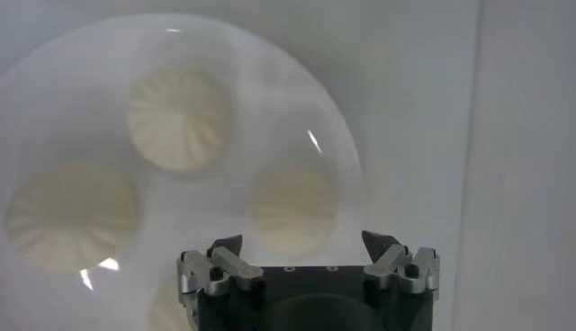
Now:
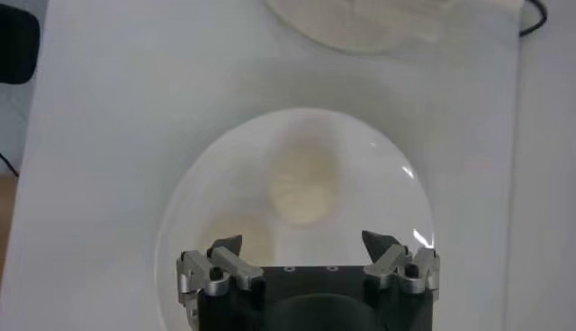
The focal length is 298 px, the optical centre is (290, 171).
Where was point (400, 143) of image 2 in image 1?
[325, 73]
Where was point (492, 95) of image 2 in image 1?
[446, 20]
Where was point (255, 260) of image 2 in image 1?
[117, 217]
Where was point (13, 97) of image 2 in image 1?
out of view
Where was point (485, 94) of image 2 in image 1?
[437, 19]
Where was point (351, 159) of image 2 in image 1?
[252, 88]
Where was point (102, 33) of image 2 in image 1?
out of view
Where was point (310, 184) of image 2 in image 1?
[195, 119]
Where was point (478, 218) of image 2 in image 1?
[426, 169]
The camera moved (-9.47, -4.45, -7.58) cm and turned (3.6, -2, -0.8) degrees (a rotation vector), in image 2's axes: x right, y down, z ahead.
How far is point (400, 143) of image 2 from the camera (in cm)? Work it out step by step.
Match in image 1: (325, 73)
Lens distortion: small
With the camera's turn undone = (325, 73) rotated by (-3.6, 2, 0.8) degrees = (336, 94)
Parallax in x = 336 - 400 = -64 px
Pixels from centre = 336 - 290 = 46 px
Depth = (focal length * move right - pixels from centre * move ahead) / parallax = (298 * (-9.47) - 46 * (-7.58)) / (-64) = (-2822.06 - (-348.68)) / (-64) = -2473.38 / (-64) = 38.6 cm
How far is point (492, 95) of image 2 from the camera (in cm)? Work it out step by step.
Match in image 1: (446, 20)
Lens distortion: small
With the camera's turn undone = (446, 20) rotated by (-3.6, 2, 0.8) degrees = (457, 42)
Parallax in y = 42 - 95 = -53 px
Pixels from centre = 42 - 171 = -129 px
Depth = (focal length * move down - pixels from centre * move ahead) / parallax = (298 * (-4.45) - (-129) * (-7.58)) / (-53) = (-1326.1 - 977.82) / (-53) = -2303.92 / (-53) = 43.5 cm
